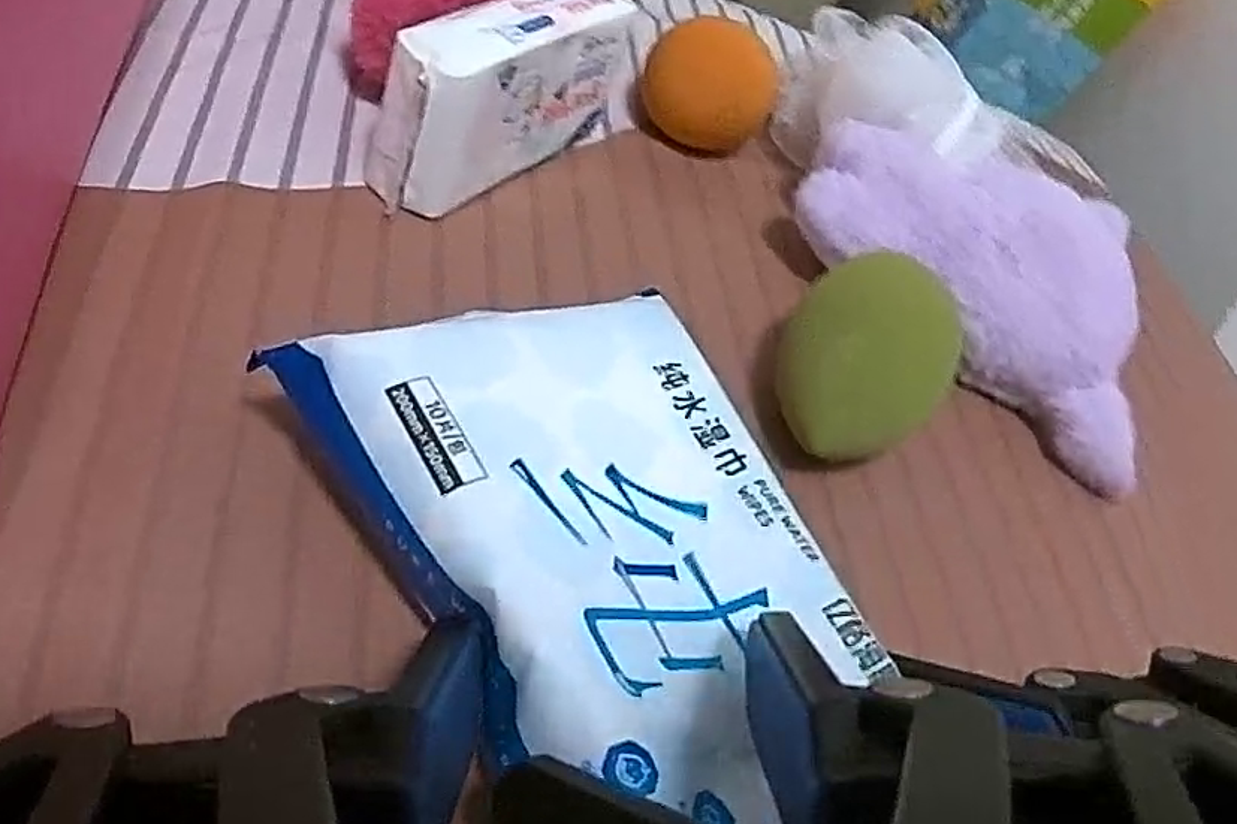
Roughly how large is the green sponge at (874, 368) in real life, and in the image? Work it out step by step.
True size: about 3.9 cm
Opposite edges: (812, 285), (918, 426)
Apparent size = sqrt((918 - 812)^2 + (426 - 285)^2) = 176 px
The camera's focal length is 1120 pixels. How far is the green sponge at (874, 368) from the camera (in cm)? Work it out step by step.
Distance = focal length * true size / apparent size = 1120 * 3.9 / 176 = 24.8 cm
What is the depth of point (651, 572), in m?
0.170
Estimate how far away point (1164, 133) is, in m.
0.730
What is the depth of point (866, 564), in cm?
22.9
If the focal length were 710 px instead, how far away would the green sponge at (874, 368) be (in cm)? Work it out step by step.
Distance = focal length * true size / apparent size = 710 * 3.9 / 176 = 15.7 cm
